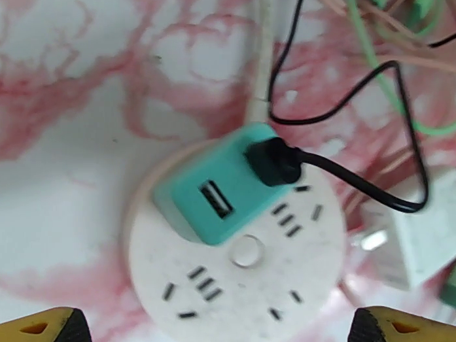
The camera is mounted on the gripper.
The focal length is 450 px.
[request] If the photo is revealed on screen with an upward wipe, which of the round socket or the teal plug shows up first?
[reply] the round socket
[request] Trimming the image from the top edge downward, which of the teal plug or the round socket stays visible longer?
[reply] the round socket
